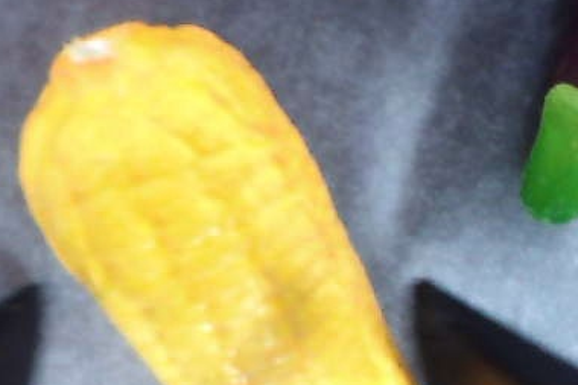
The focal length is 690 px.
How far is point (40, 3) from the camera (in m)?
0.125
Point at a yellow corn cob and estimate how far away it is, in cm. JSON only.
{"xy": [174, 184], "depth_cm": 9.4}
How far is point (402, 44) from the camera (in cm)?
14.2
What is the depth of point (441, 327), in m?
0.137
